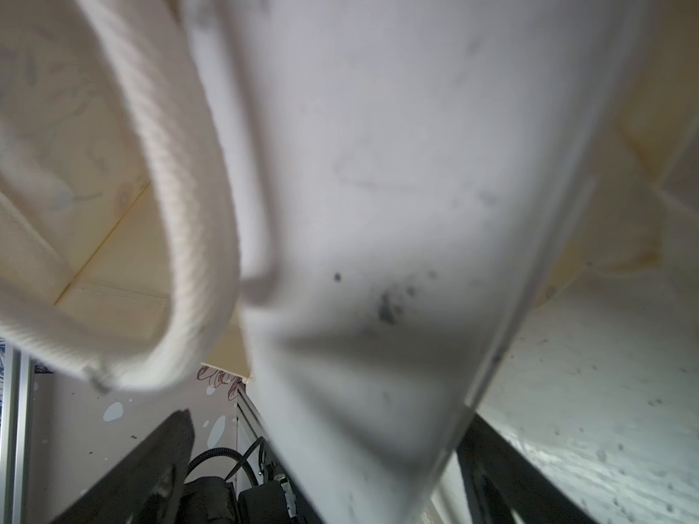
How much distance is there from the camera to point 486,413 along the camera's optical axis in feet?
0.592

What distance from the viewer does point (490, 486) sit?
8.4 centimetres

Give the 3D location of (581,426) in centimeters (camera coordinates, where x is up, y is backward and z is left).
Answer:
(-7.0, -14.5, -10.4)

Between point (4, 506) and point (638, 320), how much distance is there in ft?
2.751

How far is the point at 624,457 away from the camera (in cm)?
13.3

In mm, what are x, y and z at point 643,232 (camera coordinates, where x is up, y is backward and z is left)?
(11, -128, -116)

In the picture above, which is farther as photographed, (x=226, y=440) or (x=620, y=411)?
(x=226, y=440)

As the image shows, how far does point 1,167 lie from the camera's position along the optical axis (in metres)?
0.131

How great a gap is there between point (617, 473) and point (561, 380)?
0.036m

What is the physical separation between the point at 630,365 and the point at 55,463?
783 millimetres

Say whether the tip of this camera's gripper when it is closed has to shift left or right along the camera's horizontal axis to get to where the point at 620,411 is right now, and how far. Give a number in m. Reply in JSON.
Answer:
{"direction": "right", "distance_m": 0.120}

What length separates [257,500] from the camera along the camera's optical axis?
0.360 meters

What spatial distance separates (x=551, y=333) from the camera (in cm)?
15.4

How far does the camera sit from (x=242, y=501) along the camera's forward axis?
1.158ft

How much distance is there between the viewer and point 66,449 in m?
0.486

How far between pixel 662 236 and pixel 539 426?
0.315 ft

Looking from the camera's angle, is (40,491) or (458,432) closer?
(458,432)

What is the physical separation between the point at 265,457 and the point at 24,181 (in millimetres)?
463

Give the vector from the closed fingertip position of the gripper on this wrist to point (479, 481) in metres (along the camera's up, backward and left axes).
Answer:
(-0.008, 0.008, -0.044)

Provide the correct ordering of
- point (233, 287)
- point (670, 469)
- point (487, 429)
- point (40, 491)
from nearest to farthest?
point (233, 287), point (487, 429), point (670, 469), point (40, 491)

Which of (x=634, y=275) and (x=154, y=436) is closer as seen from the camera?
(x=154, y=436)

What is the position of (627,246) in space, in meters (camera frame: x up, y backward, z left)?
(0.006, -0.132, -0.113)

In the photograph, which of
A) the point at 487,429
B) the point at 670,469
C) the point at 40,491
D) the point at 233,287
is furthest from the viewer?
the point at 40,491

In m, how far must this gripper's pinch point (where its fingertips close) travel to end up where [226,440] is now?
0.699

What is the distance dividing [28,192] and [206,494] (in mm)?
355

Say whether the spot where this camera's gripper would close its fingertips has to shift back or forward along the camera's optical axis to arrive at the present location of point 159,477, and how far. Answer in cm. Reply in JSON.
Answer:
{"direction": "back", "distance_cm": 2.2}

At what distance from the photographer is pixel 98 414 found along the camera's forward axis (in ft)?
1.681
